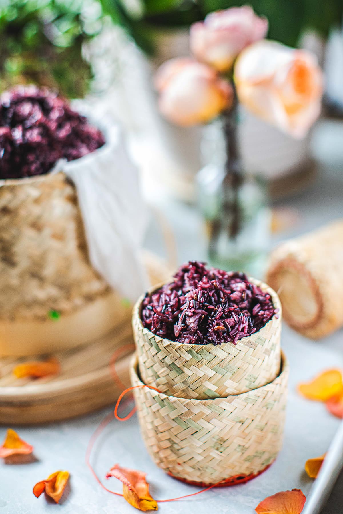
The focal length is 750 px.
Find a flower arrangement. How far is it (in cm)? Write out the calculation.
Pixel: (220, 96)
Edges: (235, 269), (239, 7)
Apparent size = √((239 − 235)² + (269 − 7)²) = 262 px
Real size ≈ 21.1 cm
Depth = focal length × real size ÷ apparent size = 750 × 21.1 ÷ 262 = 60.4 cm
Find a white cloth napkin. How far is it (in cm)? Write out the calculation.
Pixel: (111, 210)
Edges: (77, 106), (130, 300)
Apparent size = √((130 − 77)² + (300 − 106)²) = 201 px
Real size ≈ 15.4 cm
Depth = focal length × real size ÷ apparent size = 750 × 15.4 ÷ 201 = 57.5 cm
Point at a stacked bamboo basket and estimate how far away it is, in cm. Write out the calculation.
Pixel: (211, 402)
Edges: (133, 308), (266, 467)
Apparent size = √((266 − 133)² + (467 − 308)²) = 207 px
Real size ≈ 12.6 cm
Depth = focal length × real size ÷ apparent size = 750 × 12.6 ÷ 207 = 45.7 cm
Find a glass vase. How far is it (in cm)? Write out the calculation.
Pixel: (232, 203)
Edges: (218, 120), (245, 271)
Apparent size = √((245 − 218)² + (271 − 120)²) = 153 px
Real size ≈ 13.7 cm
Depth = focal length × real size ÷ apparent size = 750 × 13.7 ÷ 153 = 67.2 cm
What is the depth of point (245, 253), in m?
0.676
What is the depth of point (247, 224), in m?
0.669
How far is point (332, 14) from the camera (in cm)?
73.5
